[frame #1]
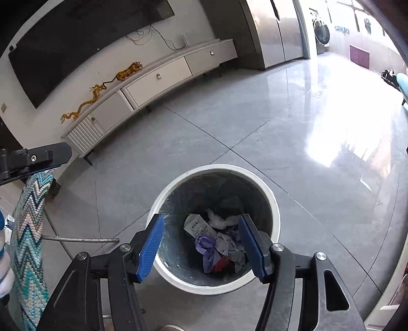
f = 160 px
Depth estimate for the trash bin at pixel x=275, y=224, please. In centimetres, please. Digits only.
22.2

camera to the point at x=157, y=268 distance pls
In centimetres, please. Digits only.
23.4

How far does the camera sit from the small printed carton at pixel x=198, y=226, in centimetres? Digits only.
38.2

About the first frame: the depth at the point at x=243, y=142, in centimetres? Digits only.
71.8

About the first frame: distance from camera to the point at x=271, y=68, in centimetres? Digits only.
121.2

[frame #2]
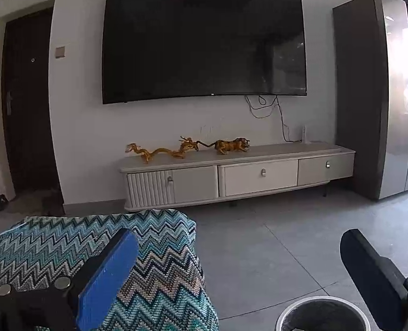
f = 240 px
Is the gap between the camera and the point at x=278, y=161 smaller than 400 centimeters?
Yes.

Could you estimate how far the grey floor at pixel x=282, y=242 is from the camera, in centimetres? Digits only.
129.5

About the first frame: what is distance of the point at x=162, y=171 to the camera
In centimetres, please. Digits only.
78.0

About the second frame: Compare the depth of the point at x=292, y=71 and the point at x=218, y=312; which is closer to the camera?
point at x=218, y=312

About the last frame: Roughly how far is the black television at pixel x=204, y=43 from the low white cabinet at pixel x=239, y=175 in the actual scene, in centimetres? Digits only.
96.8

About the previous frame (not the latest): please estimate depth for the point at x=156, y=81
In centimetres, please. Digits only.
109.7

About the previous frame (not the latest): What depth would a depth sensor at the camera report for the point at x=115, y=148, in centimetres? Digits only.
115.6

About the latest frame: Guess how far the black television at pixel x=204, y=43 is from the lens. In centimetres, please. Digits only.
158.3

